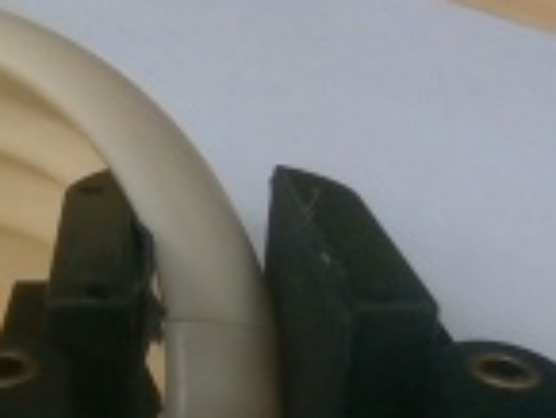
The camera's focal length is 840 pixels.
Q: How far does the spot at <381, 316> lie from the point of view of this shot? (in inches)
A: ~2.9 in
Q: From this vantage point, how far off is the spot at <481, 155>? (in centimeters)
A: ~25.3 cm
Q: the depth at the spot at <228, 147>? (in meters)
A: ~0.245 m
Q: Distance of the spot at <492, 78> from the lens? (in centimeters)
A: ~26.8 cm
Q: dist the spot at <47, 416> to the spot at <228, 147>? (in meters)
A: ~0.186 m
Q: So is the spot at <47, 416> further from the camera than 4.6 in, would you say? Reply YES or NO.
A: NO
